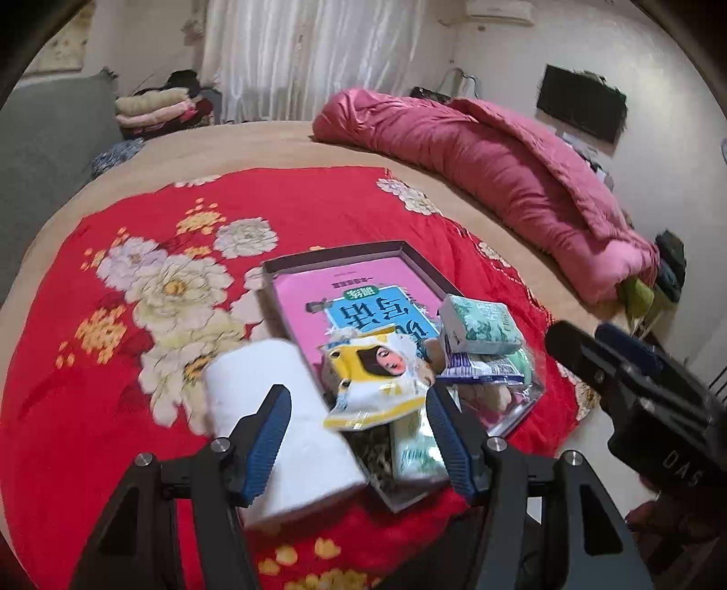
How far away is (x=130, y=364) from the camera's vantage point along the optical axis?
22.9cm

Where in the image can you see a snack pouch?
(377,381)

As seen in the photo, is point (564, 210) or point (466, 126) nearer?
point (564, 210)

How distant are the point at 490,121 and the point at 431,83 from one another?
2907 millimetres

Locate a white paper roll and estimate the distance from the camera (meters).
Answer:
[314,446], 0.156 meters

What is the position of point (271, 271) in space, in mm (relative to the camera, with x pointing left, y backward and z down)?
(113, -337, -58)

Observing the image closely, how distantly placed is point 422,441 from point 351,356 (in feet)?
0.291

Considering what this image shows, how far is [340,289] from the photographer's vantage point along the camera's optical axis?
359 millimetres

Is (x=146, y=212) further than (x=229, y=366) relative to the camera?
Yes

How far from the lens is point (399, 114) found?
34.31 inches

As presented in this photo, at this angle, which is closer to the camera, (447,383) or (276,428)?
(276,428)

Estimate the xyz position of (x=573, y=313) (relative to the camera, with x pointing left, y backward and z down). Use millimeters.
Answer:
(-427, -441, -6)

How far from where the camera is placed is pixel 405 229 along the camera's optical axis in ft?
1.714

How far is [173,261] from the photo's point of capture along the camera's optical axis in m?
0.363

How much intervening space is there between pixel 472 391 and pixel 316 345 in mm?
165

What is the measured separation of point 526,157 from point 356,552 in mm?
870

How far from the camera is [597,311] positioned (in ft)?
1.530

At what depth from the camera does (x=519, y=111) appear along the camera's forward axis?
69.19 inches

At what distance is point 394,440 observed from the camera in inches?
7.52
